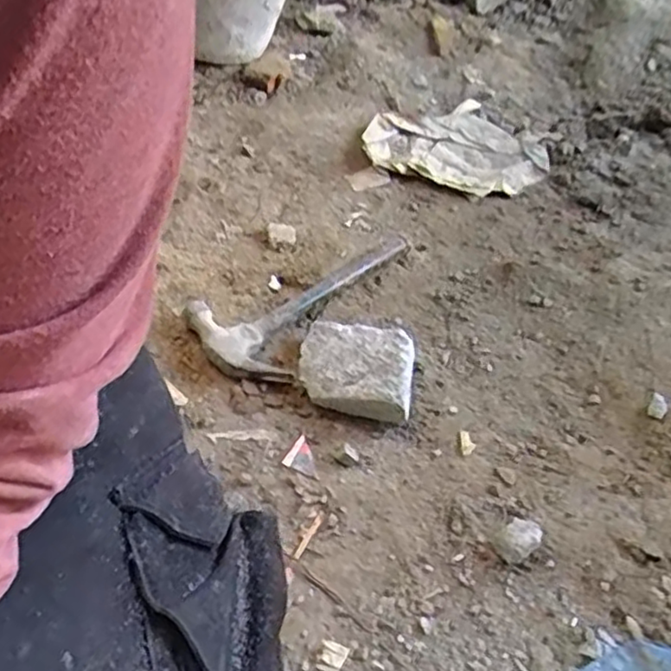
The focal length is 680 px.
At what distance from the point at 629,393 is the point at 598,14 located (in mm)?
1011

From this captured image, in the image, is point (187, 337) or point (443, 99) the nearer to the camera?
point (187, 337)

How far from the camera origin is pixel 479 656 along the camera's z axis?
51.8cm

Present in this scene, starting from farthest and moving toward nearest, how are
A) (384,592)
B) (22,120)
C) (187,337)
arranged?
(187,337)
(384,592)
(22,120)

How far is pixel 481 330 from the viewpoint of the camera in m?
0.773

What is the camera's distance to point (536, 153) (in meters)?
0.977

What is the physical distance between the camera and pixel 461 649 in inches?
20.47

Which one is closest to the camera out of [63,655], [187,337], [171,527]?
[63,655]

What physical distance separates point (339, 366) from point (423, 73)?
2.192 feet

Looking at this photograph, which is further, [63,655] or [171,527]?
[171,527]

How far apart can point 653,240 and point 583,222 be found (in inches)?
3.58

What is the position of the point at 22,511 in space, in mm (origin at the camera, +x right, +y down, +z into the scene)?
(-104, 58, 224)

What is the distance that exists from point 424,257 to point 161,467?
574 mm

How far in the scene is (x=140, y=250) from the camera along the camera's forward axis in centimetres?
20.5

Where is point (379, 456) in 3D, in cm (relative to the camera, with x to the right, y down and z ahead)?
(4.1, 11.5, 64.1)

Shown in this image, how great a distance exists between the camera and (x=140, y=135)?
180 millimetres

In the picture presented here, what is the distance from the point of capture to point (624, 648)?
1.698ft

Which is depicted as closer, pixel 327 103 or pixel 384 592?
pixel 384 592

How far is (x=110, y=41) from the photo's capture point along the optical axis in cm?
15.1

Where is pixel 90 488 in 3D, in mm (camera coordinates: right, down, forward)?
(-101, 63, 280)

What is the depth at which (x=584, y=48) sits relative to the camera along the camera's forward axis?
1358mm

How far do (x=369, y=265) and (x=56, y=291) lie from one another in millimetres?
605

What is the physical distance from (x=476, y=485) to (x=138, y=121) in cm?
52.2
